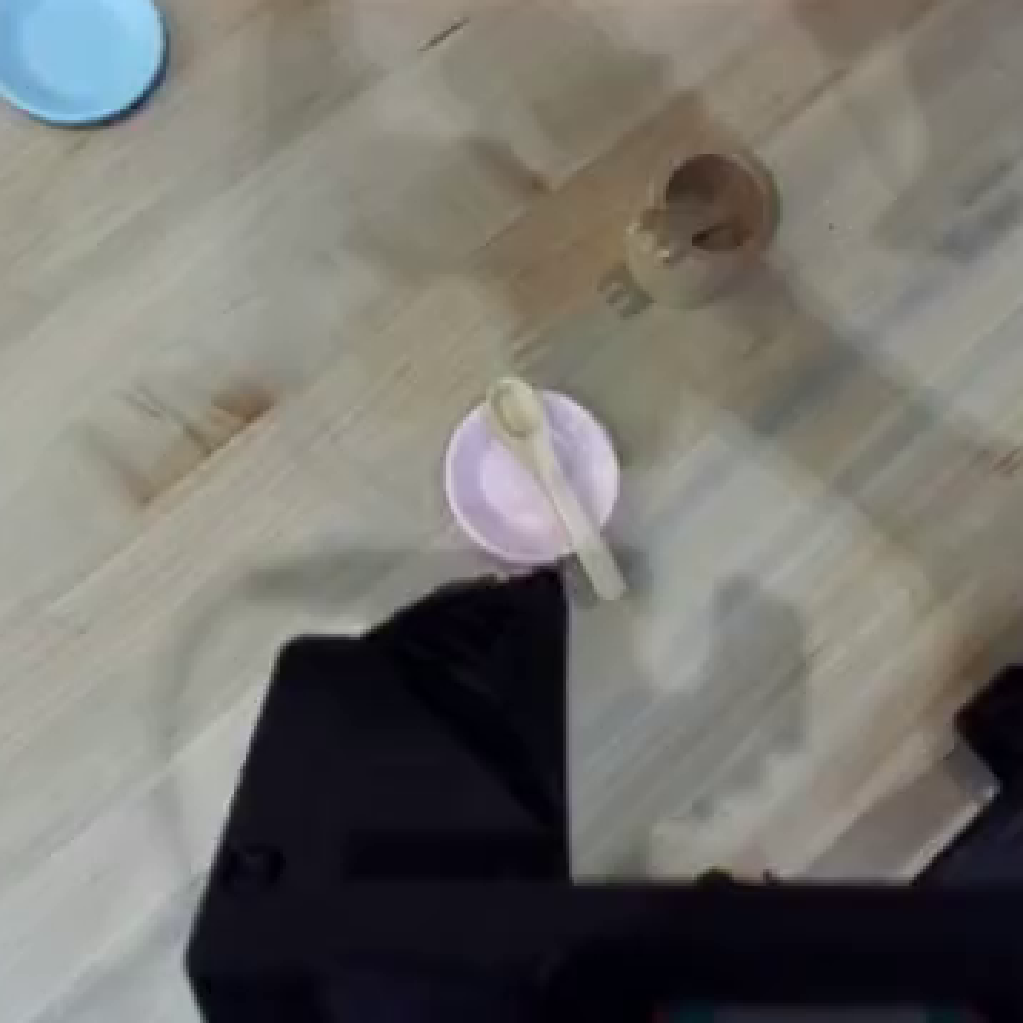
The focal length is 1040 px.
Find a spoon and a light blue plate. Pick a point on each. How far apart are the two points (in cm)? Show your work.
Spoon: at (515, 410), depth ≈ 46.6 cm
Light blue plate: at (67, 47), depth ≈ 46.7 cm
Gap across the image ≈ 25.9 cm
Depth gap = 46.7 - 46.6 = 0.1 cm
Distance = √(gap across the image² + depth gap²) = √(25.9² + 0.1²) = 25.9 cm
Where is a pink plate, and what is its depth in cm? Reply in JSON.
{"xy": [492, 490], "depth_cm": 47.2}
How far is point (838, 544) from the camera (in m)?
0.500
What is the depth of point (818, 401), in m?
0.506
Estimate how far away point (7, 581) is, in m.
0.444
